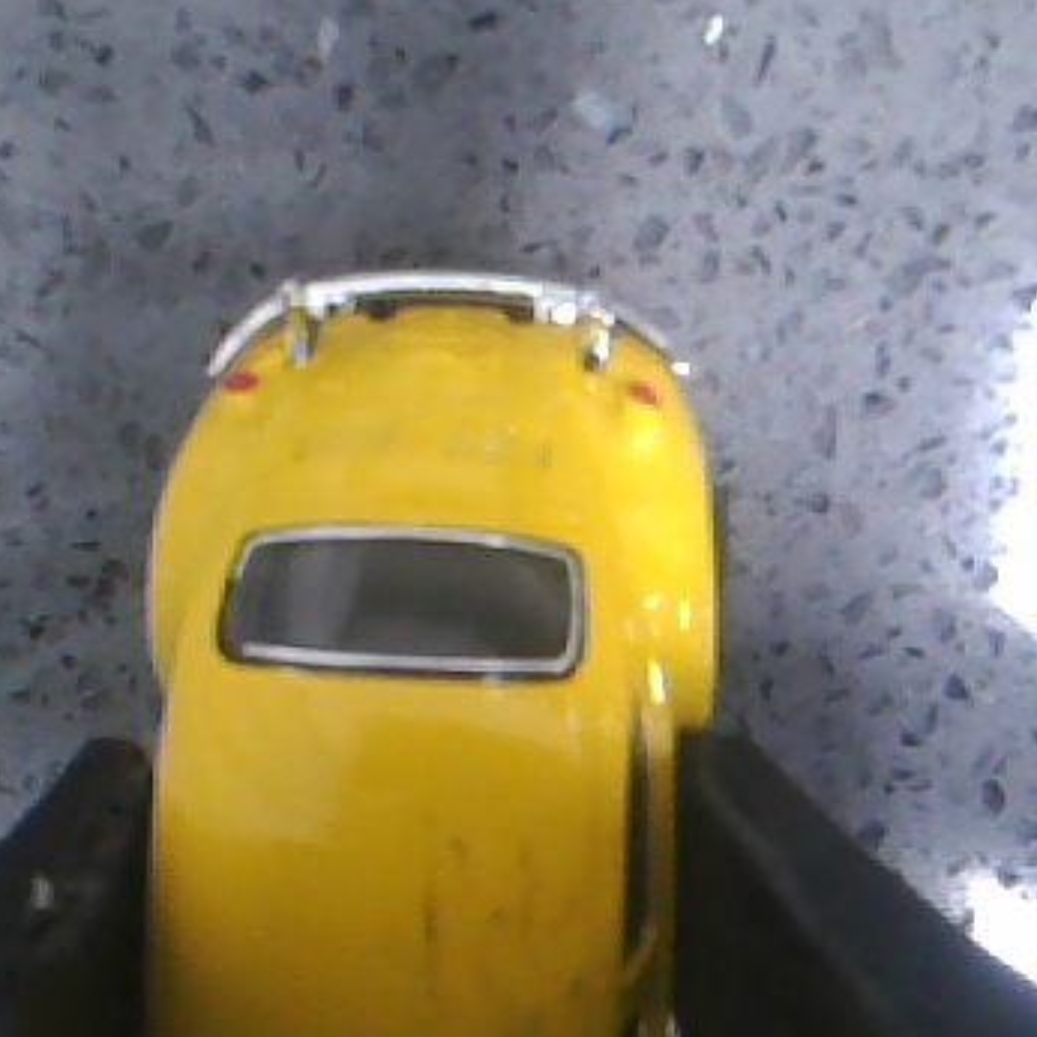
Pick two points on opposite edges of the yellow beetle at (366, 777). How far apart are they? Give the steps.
Physical span ≈ 3.5 cm
Edge pixels: (158, 776), (671, 780)
Span in pixels = √((671 - 158)² + (780 - 776)²) = 513 px
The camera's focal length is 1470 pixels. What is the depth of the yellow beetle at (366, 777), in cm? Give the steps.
Depth = focal length · physical span / span in pixels = 1470 · 3.5 / 513 = 10.0 cm
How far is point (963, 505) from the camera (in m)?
0.12
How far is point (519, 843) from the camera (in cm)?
9.4
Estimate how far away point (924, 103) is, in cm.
12.0
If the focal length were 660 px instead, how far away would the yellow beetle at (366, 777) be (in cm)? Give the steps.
Depth = focal length · physical span / span in pixels = 660 · 3.5 / 513 = 4.5 cm
